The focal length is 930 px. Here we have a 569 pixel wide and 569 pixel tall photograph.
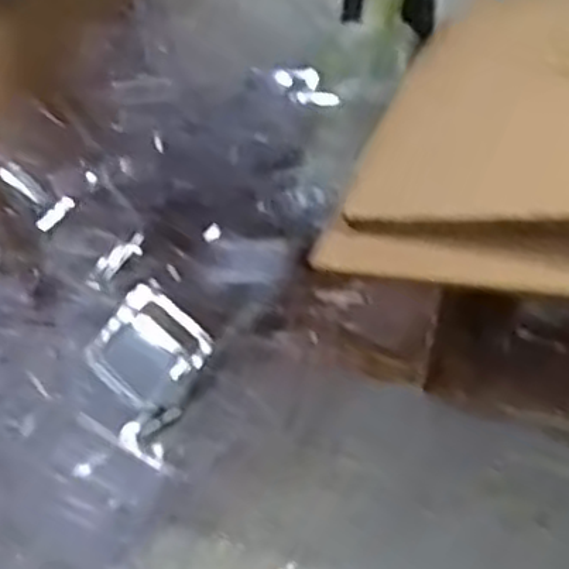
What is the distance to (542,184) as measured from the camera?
1.886 feet

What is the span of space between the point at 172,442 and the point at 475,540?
0.219 m

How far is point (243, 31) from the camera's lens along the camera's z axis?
3.408ft

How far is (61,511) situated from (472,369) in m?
0.345

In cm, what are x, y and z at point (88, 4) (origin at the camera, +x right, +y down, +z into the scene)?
(-22.0, -31.4, 101.9)

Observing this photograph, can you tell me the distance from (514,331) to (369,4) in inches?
14.73

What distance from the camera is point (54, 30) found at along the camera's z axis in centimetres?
97.2

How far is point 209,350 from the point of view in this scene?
0.761m

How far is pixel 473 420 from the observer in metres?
0.734

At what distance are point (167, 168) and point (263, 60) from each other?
212 millimetres

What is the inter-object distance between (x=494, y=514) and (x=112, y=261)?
1.213 ft

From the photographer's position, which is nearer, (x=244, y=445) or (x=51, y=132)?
(x=244, y=445)

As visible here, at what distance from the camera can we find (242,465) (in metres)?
0.677

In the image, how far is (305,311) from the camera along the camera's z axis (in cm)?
82.6

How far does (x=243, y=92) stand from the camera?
95.8 centimetres

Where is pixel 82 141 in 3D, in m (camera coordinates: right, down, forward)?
(-0.198, -0.140, 0.890)

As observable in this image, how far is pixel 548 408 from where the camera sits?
752mm

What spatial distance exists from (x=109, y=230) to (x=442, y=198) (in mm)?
361

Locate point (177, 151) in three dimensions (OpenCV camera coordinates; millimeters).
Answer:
(-103, -127, 880)
